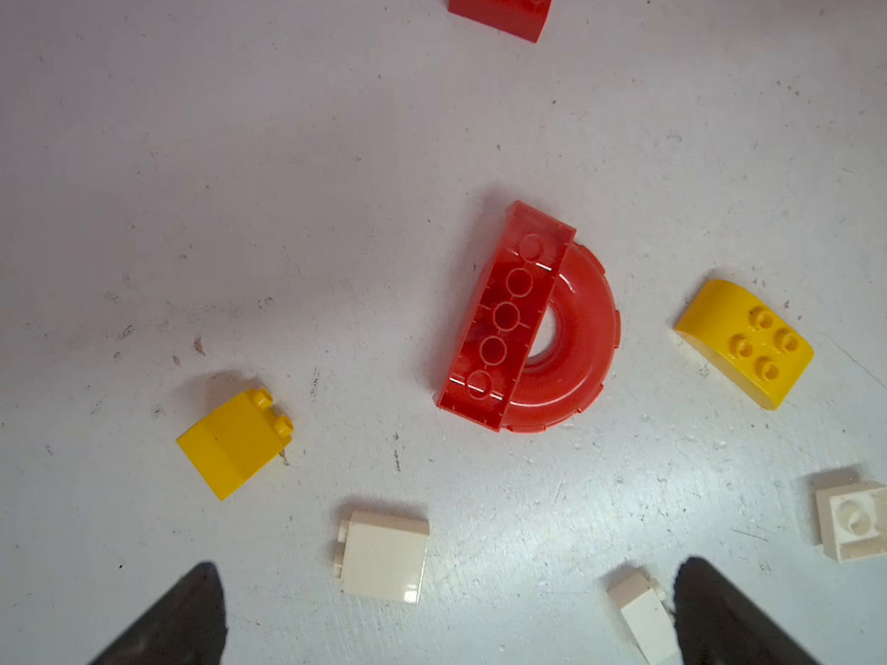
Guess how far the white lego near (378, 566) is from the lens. about 22.7 centimeters
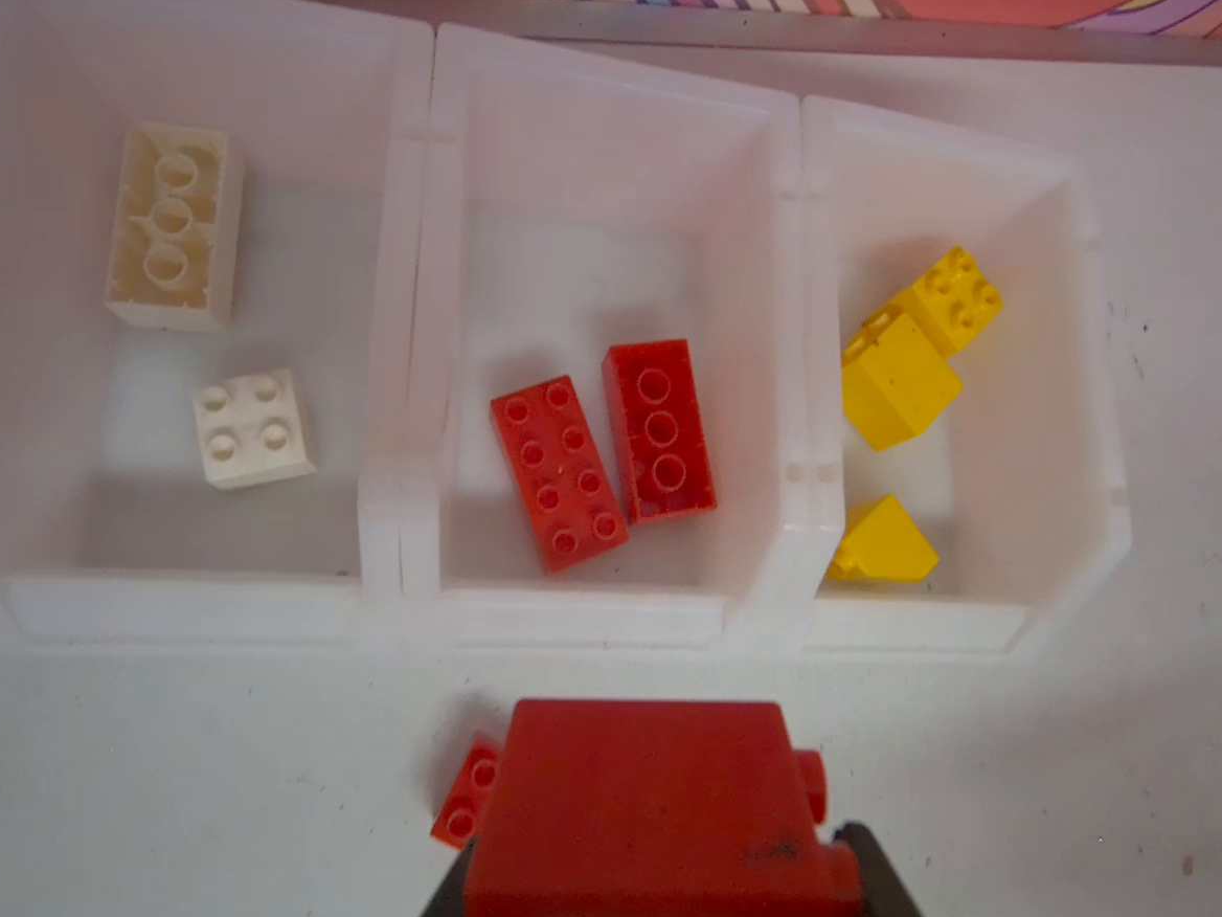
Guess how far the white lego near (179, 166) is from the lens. about 24.6 centimeters
